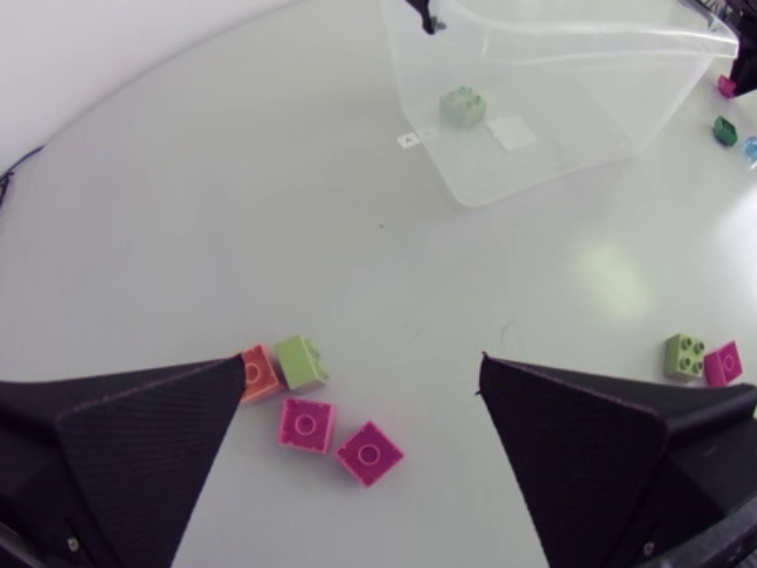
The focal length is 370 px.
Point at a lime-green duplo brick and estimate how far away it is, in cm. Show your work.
Pixel: (298, 354)
Edge pixels: (292, 338), (310, 389)
Size in pixels = sqrt((310 - 292)^2 + (389 - 338)^2) = 54 px
Actual size: about 3.4 cm
Distance = focal length * actual size / size in pixels = 370 * 3.4 / 54 = 23.3 cm
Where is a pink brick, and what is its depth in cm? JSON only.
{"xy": [367, 454], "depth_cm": 20.8}
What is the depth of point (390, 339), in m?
0.257
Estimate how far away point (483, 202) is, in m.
0.294
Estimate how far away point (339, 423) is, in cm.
23.6
